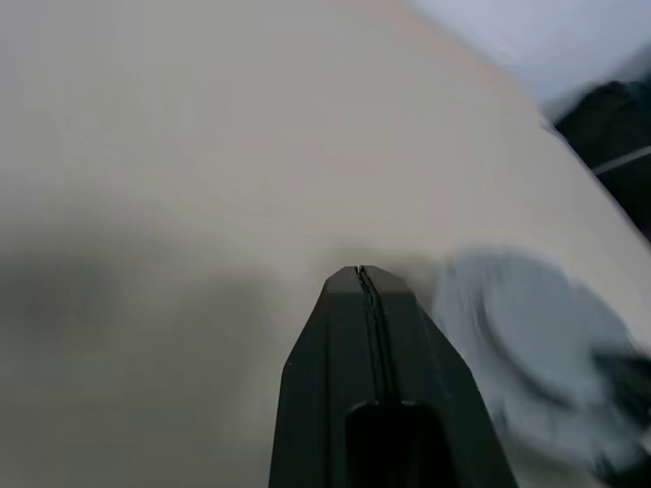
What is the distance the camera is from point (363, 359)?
0.204 ft

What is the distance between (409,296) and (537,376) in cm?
9.3

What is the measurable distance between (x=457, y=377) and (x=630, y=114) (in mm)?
1034

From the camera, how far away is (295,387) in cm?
6.1

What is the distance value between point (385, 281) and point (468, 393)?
1.05 inches

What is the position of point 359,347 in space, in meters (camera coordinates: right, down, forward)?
(0.005, 0.016, 0.064)

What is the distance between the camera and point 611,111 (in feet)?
2.775

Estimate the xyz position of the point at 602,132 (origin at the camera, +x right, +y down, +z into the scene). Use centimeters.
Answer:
(59.5, -24.3, 85.1)

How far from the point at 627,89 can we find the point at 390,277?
1040mm

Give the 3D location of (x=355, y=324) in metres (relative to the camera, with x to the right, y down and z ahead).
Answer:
(0.005, 0.013, 0.068)

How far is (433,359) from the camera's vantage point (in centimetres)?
6.3

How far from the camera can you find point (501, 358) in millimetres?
140

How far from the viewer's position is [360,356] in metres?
0.063

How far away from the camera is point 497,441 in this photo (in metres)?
0.057

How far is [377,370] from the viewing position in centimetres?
6.1

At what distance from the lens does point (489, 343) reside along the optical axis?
143mm
